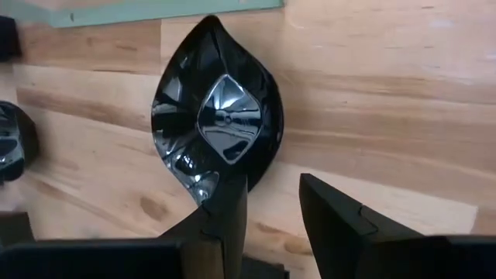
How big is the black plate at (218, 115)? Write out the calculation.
Real size ≈ 7.8 cm
Edge pixels: (166, 68), (265, 171)
Size in pixels = √((265 − 166)² + (171 − 68)²) = 143 px
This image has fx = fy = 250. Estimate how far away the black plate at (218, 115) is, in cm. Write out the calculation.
Distance from the camera = focal length × real size ÷ size in pixels = 250 × 7.8 ÷ 143 = 13.6 cm
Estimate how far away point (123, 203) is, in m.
0.227
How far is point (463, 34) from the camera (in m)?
0.103
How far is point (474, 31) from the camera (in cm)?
10.1
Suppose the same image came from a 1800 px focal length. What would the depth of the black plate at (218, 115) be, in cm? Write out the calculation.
Distance from the camera = focal length × real size ÷ size in pixels = 1800 × 7.8 ÷ 143 = 98.2 cm
